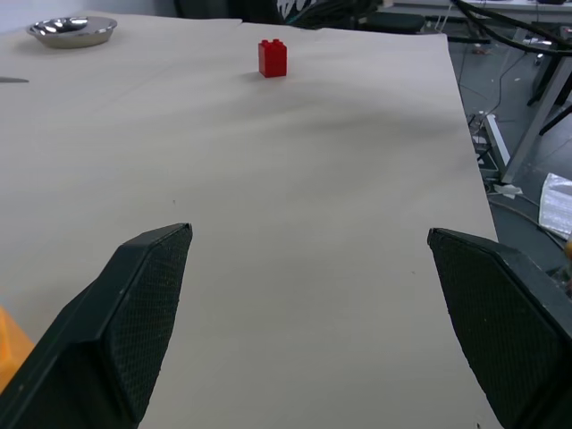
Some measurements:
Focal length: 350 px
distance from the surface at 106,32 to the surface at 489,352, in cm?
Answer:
78.6 cm.
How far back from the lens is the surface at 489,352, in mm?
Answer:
72 mm.
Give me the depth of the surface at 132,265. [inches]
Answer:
2.8 in.
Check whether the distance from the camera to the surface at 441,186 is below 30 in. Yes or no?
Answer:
Yes.
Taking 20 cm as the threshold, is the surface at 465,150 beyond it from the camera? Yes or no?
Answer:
Yes.
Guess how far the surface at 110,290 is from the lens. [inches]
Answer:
2.5 in.
